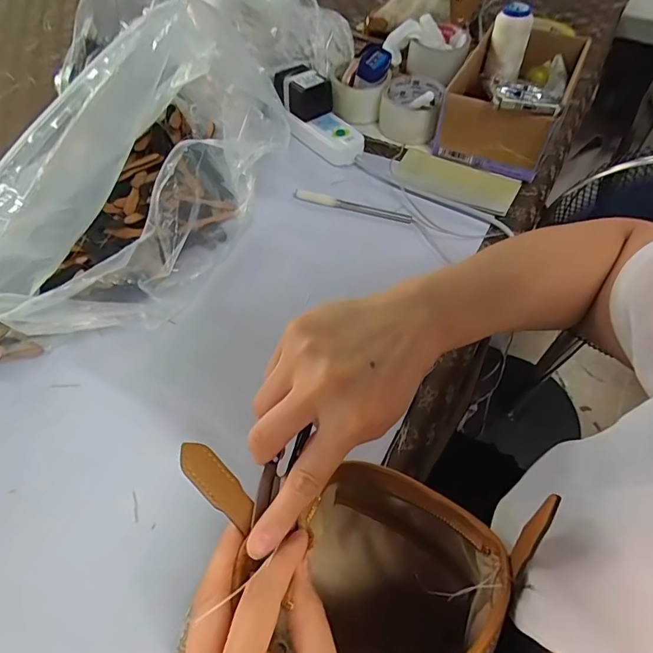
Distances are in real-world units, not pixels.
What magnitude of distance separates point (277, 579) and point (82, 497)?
0.241m

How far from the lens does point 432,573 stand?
0.309m

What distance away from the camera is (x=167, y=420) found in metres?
0.403

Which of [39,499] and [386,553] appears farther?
[39,499]

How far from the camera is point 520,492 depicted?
0.287 m

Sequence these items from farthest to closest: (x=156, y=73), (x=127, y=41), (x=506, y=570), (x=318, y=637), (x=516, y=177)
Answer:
(x=516, y=177), (x=156, y=73), (x=127, y=41), (x=506, y=570), (x=318, y=637)

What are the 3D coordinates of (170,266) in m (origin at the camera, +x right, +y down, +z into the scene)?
(-0.160, -0.062, 0.460)

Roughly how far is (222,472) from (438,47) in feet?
2.167

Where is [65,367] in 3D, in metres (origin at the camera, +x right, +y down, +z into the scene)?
(-0.254, 0.040, 0.434)

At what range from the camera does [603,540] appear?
0.702ft

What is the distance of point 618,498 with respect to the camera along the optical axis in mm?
222

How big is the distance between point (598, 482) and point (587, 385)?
3.451ft

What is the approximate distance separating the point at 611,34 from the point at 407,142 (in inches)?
19.81

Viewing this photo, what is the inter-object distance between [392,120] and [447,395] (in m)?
0.392

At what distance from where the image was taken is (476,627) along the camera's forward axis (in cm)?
26.3

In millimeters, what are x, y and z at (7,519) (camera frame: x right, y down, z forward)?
(-259, 156, 362)

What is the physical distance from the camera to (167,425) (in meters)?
0.400

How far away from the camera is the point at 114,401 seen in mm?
415

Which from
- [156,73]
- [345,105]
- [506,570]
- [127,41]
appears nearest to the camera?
[506,570]

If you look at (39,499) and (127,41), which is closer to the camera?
(127,41)

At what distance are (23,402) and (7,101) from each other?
1.870 ft

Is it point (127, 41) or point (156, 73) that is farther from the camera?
point (156, 73)

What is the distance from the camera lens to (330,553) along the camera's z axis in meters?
0.332
